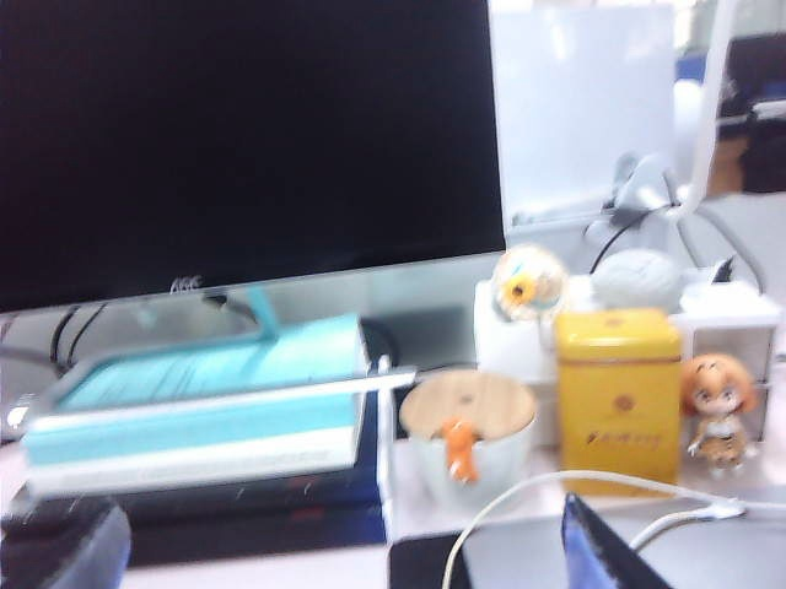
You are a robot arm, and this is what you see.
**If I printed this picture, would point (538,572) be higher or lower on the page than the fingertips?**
In the picture, point (538,572) appears lower than the fingertips.

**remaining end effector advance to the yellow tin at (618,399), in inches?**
9.6 in from the fingertips.

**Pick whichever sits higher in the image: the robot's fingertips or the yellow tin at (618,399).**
The yellow tin at (618,399) is higher in the image.

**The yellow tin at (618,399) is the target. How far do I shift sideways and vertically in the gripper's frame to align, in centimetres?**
You'd move 16.1 cm right and 19.5 cm down.

